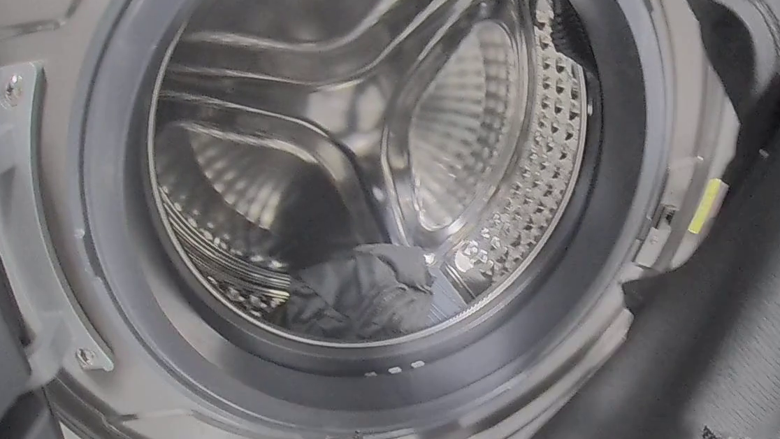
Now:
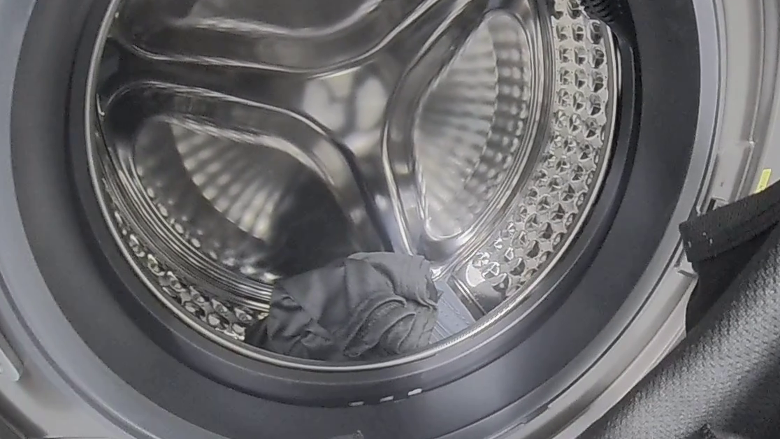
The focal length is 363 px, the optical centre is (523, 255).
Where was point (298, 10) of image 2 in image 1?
[303, 26]
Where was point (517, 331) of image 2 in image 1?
[503, 313]
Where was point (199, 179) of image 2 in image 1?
[209, 175]
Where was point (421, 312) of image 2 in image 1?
[420, 297]
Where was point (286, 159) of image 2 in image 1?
[291, 158]
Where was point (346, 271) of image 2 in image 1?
[356, 263]
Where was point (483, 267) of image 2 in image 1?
[471, 254]
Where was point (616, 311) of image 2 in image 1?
[581, 296]
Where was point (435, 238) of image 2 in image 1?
[428, 228]
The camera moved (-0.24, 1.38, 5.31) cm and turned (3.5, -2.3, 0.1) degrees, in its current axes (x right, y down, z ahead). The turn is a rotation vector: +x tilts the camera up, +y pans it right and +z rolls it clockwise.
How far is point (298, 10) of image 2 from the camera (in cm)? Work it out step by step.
Same point in image 1: (303, 26)
Lens distortion: too large to triangulate
Depth: about 26.3 cm
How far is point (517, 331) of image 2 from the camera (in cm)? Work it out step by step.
Same point in image 1: (503, 313)
Lens distortion: small
With the camera's turn undone = (503, 313) rotated by (-3.5, 2.3, -0.1) degrees = (518, 336)
Shift in y = 336 - 331 = 5 px, too small to triangulate
Depth: about 26.5 cm
